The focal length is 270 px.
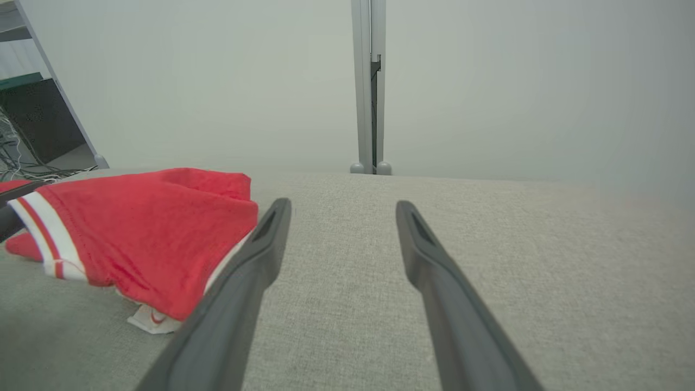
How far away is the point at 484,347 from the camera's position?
2.21 inches

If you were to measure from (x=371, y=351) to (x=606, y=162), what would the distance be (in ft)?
2.309

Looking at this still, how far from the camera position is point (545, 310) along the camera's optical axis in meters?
0.192

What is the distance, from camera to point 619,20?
0.441m

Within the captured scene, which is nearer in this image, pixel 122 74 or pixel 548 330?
pixel 548 330

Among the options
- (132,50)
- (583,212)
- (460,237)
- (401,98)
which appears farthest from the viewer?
(132,50)

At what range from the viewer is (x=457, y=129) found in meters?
0.617

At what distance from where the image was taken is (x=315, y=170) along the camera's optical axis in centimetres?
75.4

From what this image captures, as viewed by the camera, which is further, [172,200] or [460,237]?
[460,237]

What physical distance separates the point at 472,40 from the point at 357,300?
21.91 inches

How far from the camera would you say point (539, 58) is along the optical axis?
1.665ft

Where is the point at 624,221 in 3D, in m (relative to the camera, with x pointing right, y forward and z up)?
(0.305, 0.277, -0.032)

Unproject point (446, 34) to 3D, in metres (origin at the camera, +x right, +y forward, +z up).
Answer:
(0.202, 0.529, 0.320)

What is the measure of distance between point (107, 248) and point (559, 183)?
0.493 m

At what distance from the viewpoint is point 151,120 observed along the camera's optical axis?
0.794m

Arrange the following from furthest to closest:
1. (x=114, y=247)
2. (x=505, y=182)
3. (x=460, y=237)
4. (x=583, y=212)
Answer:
(x=505, y=182), (x=583, y=212), (x=460, y=237), (x=114, y=247)

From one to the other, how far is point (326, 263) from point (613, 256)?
266mm

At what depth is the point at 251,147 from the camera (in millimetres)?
760

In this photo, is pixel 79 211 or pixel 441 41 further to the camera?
pixel 441 41

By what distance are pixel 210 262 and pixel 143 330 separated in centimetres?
7.6

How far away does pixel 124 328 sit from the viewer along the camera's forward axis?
200mm

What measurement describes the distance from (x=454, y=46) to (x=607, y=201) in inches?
15.50

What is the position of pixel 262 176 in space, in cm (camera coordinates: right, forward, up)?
(-13.4, 42.6, 2.6)
